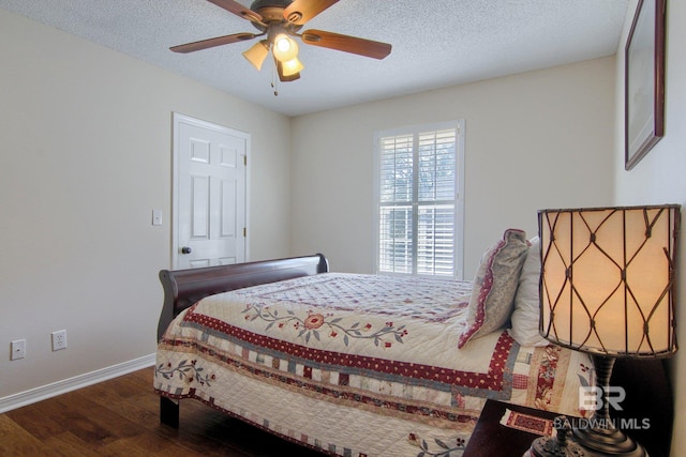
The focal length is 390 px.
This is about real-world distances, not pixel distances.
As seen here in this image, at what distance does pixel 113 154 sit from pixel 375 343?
2.61 meters

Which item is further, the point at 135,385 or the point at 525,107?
the point at 525,107

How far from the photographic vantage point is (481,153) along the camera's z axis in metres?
3.55

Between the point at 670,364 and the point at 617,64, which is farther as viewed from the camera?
the point at 617,64

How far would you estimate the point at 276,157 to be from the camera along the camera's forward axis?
180 inches

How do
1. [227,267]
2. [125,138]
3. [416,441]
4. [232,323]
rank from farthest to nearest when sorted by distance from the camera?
[125,138]
[227,267]
[232,323]
[416,441]

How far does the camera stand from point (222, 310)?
1.98 meters

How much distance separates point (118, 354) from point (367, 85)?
10.3 feet

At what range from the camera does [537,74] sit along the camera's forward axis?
3299 mm

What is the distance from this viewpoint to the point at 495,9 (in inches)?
94.3

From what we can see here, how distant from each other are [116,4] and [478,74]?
2.78 metres

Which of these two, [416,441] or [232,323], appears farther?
[232,323]

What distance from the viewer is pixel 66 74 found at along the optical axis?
8.90ft

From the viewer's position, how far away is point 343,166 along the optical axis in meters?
4.37

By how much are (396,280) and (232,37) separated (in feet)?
5.99

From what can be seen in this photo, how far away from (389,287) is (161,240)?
2067mm

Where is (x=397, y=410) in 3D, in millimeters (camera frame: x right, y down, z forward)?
(201, 675, 1427)

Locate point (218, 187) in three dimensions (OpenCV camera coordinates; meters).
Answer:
(-1.24, -0.40, 3.81)

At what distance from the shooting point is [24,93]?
2.49m

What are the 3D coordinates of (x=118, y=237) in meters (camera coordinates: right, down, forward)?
(-1.75, 0.07, 3.00)

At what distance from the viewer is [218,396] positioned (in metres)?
1.89

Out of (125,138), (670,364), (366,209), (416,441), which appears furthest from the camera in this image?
(366,209)

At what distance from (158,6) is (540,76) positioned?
297cm
